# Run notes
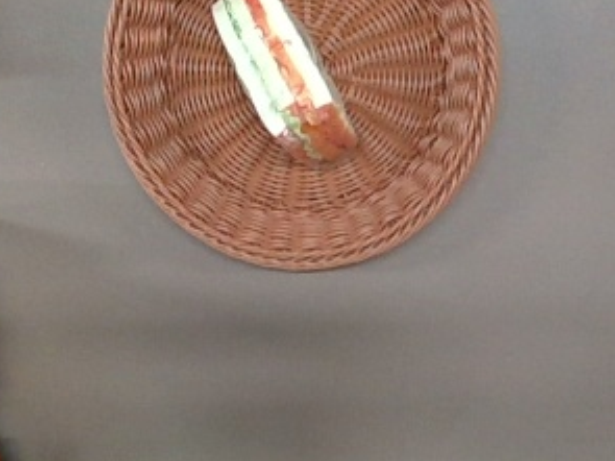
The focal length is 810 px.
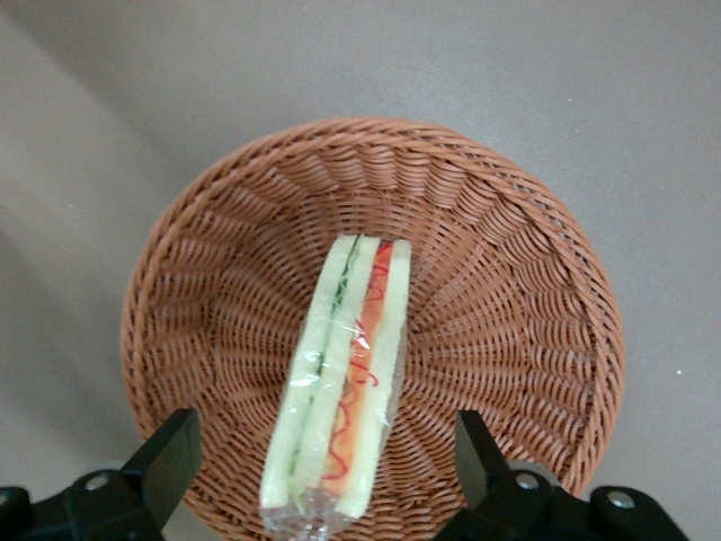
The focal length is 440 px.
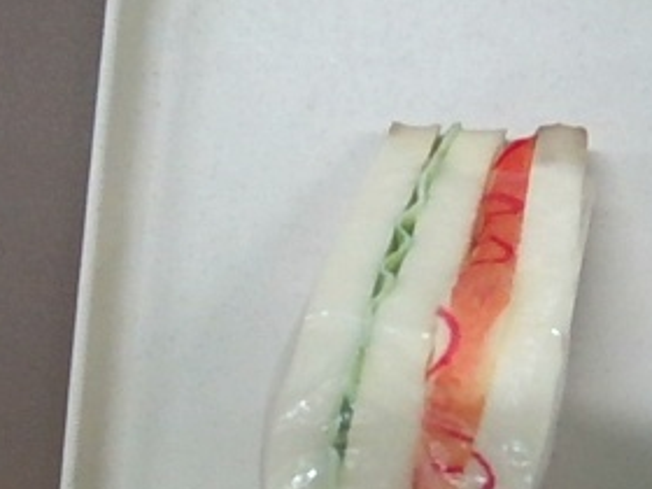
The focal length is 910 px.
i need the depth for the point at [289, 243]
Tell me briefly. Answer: 8.8 in from the camera.
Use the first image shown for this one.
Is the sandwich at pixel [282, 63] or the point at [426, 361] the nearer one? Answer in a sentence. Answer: The sandwich at pixel [282, 63] is nearer the lens.
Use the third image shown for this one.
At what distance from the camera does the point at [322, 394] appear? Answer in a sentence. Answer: That's 5.9 in.
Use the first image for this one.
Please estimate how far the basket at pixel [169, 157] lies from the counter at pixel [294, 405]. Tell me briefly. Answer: Straight line: 9.5 in.
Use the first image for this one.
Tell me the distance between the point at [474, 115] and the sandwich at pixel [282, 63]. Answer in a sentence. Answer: It comes to 5.9 in.
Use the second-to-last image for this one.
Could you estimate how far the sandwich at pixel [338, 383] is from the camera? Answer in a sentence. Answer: The sandwich at pixel [338, 383] sits about 8.2 in away.
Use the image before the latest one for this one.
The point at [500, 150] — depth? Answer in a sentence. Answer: I'd estimate 10.8 in.
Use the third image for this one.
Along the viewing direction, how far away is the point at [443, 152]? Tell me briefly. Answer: 7.3 in or so.
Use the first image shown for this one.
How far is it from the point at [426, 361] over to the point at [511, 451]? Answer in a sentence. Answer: It's about 4.5 in.
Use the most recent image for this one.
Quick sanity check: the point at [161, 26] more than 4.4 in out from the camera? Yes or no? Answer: yes
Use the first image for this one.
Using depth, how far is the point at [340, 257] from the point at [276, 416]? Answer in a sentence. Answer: I get 6.9 in.
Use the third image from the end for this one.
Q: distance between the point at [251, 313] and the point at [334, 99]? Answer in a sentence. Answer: It comes to 9.0 in.
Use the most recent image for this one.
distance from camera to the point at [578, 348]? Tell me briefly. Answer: 8.2 in from the camera.
